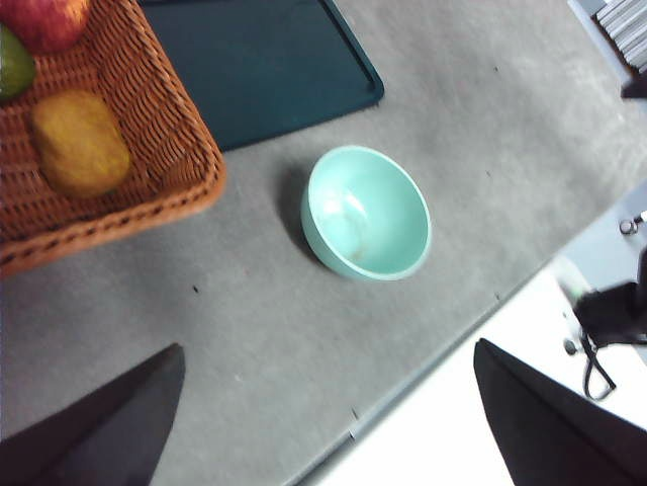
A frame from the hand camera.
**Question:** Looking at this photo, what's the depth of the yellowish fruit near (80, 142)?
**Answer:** Close to 29.5 cm.

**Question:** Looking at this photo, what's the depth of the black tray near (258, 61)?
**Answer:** About 45.4 cm.

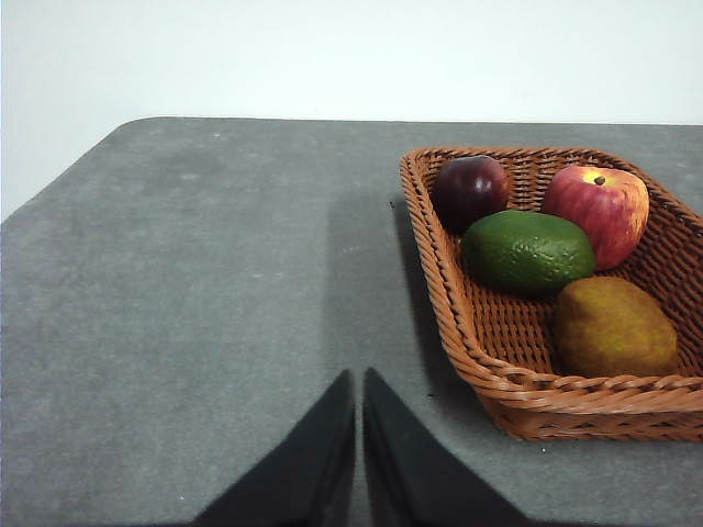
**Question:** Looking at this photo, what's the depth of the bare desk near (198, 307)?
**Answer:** Close to 33.5 cm.

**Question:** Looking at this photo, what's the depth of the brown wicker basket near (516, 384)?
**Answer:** About 21.6 cm.

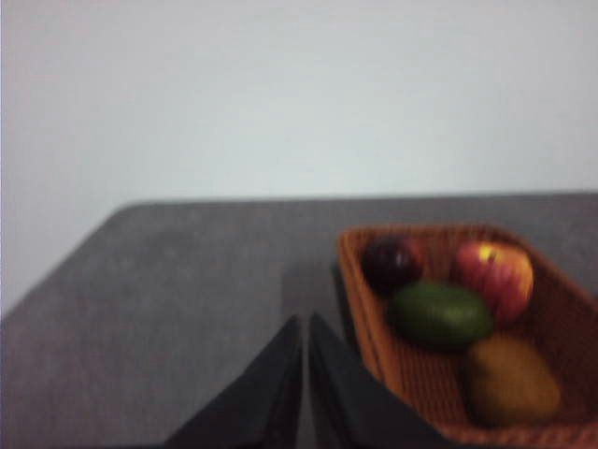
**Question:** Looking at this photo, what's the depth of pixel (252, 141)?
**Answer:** Close to 70.2 cm.

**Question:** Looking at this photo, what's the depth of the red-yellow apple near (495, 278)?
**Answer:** About 36.4 cm.

